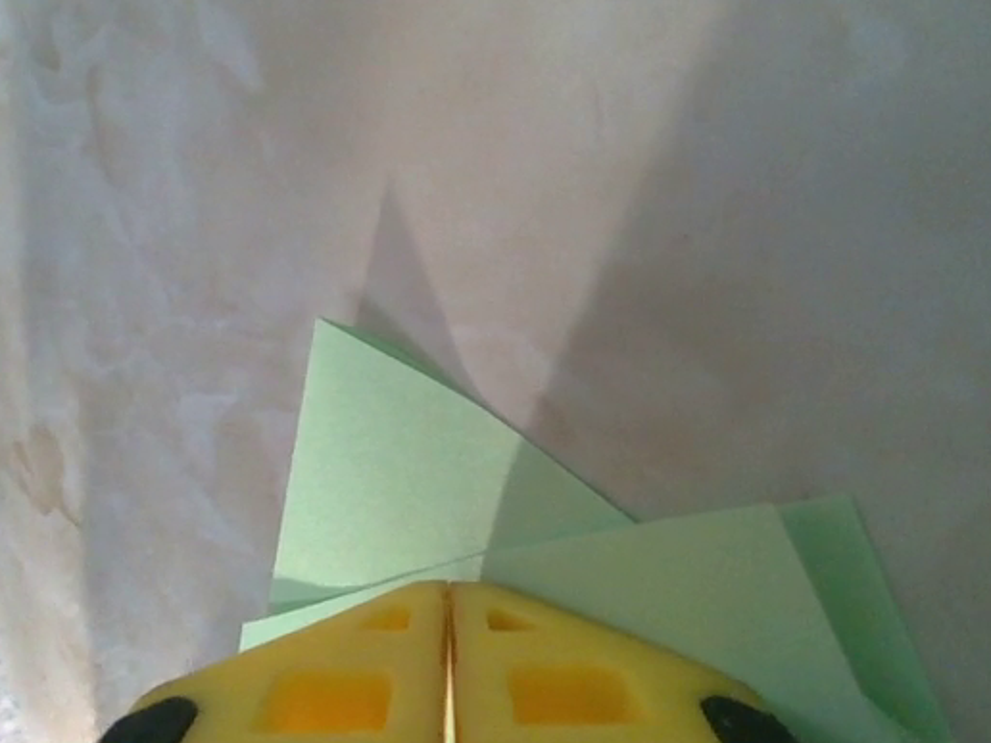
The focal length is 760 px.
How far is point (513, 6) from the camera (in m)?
0.07
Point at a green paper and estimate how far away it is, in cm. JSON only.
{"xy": [406, 475], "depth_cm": 9.7}
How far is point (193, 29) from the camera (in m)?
0.11
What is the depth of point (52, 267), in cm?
17.1
